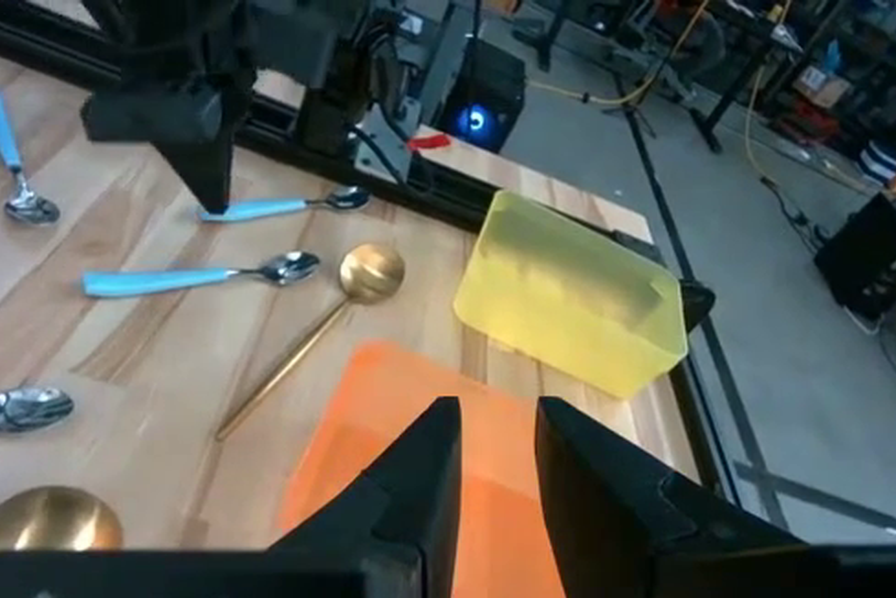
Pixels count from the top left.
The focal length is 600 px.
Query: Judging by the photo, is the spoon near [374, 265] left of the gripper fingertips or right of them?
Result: left
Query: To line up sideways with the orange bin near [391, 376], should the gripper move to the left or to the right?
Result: left
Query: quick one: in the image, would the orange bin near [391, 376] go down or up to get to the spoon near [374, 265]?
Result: up
